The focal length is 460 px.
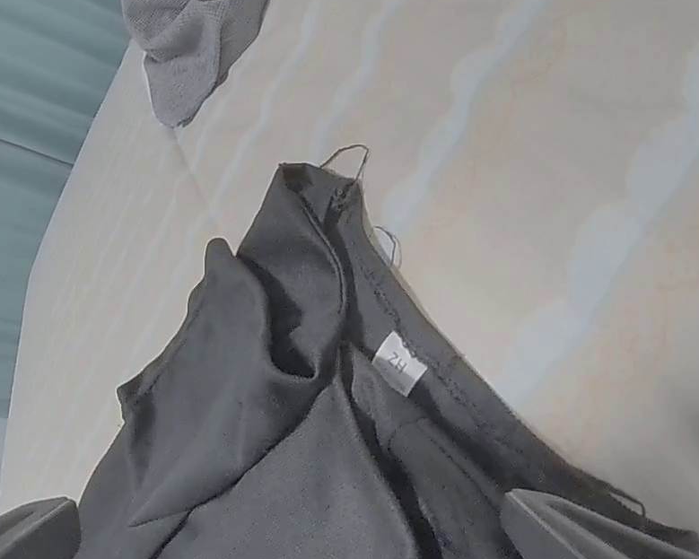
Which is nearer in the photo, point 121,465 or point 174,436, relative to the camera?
point 174,436

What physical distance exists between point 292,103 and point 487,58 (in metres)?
0.132

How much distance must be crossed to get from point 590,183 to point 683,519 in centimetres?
8.6

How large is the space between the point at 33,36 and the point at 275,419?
1.671 meters

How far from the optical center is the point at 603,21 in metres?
0.128

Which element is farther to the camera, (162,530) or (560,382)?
(162,530)

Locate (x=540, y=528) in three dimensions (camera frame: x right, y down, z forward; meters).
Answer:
(0.038, 0.048, 0.082)

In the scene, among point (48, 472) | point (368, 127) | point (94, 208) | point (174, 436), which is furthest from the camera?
point (94, 208)

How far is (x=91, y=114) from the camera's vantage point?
4.734 feet

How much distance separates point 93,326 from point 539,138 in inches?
18.81

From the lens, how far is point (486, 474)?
11.6cm

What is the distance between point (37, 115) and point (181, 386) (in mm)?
1634

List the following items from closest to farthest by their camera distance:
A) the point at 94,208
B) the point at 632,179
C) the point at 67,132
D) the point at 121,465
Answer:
the point at 632,179
the point at 121,465
the point at 94,208
the point at 67,132

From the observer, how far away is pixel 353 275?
178 mm

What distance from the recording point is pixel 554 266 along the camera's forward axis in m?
0.125

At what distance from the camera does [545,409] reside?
4.57 inches

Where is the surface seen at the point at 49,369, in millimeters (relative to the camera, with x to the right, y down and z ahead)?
(-454, 140, 613)

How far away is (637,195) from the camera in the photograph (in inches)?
4.38

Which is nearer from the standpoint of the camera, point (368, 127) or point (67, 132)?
point (368, 127)

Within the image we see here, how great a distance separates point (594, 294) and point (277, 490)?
0.122 metres

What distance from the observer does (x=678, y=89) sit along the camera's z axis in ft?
0.352

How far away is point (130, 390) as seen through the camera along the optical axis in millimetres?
253

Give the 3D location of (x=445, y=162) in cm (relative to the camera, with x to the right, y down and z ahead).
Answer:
(3.5, -4.1, 16.4)
